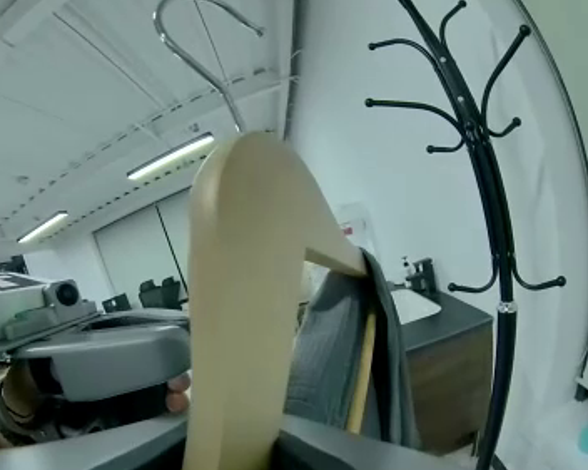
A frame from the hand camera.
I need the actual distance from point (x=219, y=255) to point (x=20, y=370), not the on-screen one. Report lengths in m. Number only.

0.15

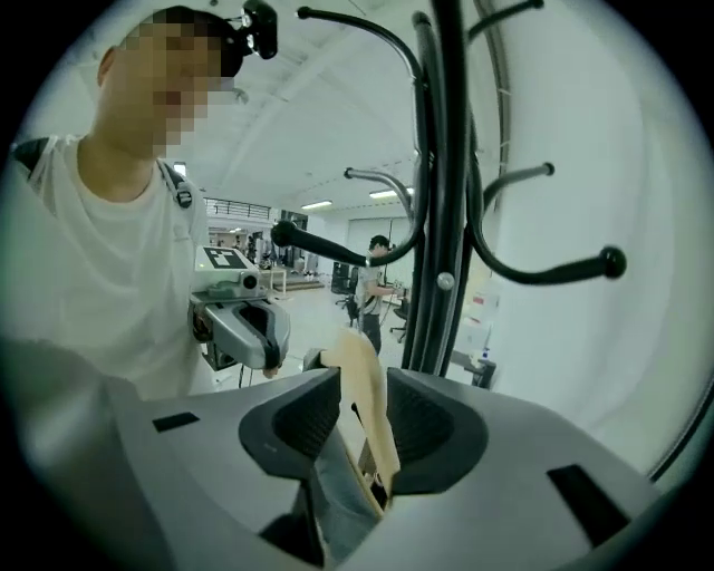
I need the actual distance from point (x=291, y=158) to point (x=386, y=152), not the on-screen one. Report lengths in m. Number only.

1.61

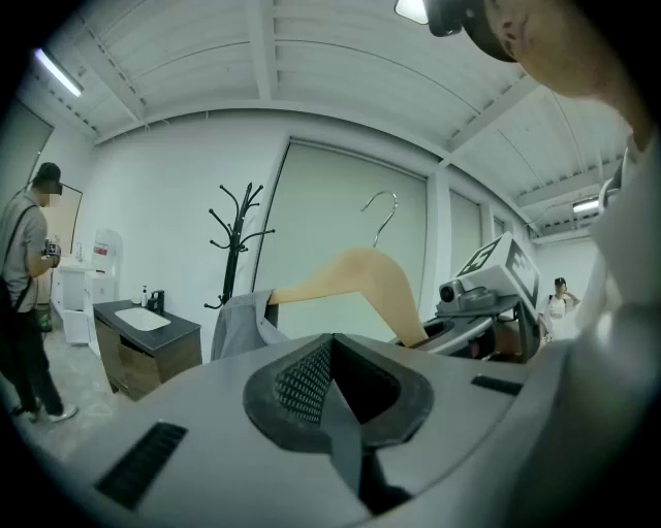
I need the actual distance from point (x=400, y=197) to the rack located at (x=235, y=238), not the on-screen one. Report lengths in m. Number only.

1.56

